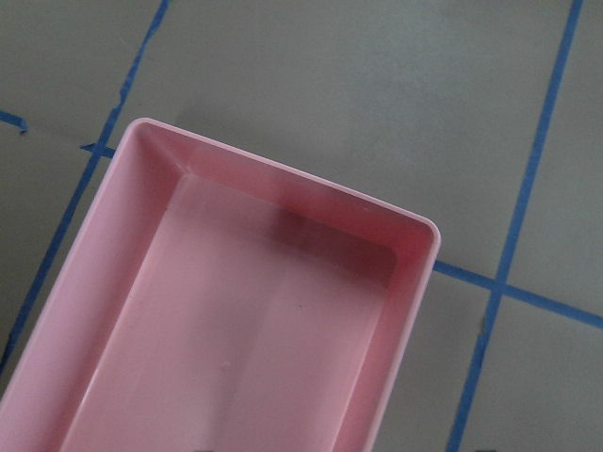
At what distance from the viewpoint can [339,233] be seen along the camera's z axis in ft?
1.348

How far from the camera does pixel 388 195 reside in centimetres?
41.7

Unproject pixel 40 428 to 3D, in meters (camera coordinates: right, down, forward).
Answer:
(-0.212, 0.166, 0.352)

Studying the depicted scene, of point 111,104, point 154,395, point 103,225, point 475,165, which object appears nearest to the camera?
point 103,225

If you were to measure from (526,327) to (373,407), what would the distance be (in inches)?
7.02

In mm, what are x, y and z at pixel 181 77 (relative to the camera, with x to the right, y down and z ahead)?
(-125, -151, 449)

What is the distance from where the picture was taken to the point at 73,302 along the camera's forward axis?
334 mm

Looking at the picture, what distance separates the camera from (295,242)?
1.350ft

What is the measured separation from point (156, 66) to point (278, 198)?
0.654 ft

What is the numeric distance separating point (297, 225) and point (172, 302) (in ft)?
0.449

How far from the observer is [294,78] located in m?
0.443

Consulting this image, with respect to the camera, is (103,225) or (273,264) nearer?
(103,225)

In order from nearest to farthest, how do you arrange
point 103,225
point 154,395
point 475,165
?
point 103,225 → point 154,395 → point 475,165

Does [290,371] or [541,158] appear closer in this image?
[290,371]

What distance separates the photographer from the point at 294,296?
403 mm

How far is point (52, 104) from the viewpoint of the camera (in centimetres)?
45.1

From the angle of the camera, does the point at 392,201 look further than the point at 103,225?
Yes

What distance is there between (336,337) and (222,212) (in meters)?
0.159

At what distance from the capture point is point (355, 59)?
0.443 m

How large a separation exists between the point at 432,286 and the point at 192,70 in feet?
1.057

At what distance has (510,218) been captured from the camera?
1.339 feet

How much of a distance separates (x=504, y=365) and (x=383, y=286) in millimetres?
125

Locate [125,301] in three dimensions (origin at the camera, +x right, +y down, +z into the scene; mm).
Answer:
(-166, 72, 408)
